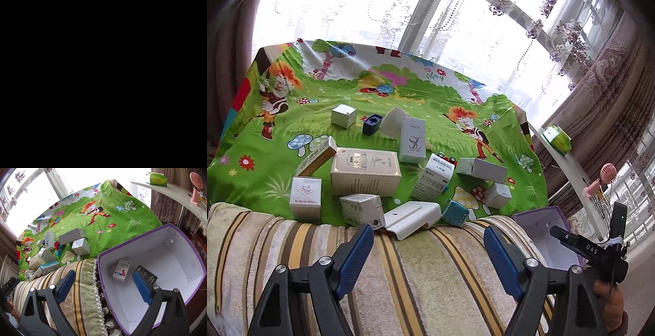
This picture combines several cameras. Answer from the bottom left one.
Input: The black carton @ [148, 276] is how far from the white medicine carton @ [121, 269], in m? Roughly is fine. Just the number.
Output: 0.09
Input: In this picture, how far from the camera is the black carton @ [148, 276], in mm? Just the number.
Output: 214
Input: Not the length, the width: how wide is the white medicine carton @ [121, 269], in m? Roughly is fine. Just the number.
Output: 0.04
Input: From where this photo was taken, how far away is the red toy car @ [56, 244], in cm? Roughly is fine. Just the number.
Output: 29
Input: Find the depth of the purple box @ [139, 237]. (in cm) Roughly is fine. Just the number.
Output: 23
